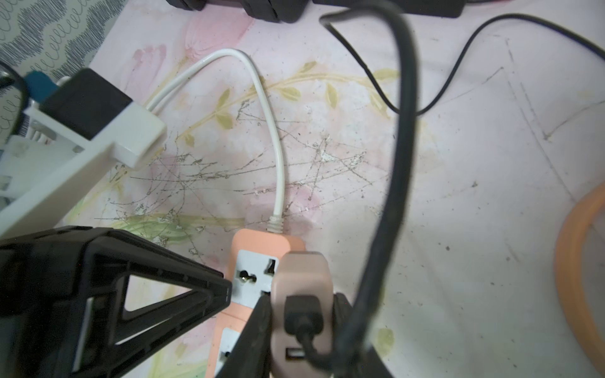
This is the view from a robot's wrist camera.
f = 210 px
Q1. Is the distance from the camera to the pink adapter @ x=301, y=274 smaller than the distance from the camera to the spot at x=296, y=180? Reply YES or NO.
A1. YES

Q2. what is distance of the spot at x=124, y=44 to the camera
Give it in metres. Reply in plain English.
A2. The estimated depth of the spot at x=124, y=44 from the camera is 0.349 metres.

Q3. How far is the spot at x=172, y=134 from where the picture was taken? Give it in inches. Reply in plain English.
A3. The distance from the camera to the spot at x=172, y=134 is 10.2 inches.

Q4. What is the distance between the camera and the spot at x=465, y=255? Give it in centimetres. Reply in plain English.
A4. Along the camera's viewing axis, the spot at x=465, y=255 is 13.8 centimetres out.

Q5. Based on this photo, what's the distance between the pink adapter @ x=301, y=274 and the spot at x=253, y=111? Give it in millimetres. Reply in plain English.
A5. Between the pink adapter @ x=301, y=274 and the spot at x=253, y=111, the distance is 181 millimetres.

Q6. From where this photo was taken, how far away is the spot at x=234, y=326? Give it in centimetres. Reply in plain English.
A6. The estimated depth of the spot at x=234, y=326 from the camera is 14.7 centimetres.

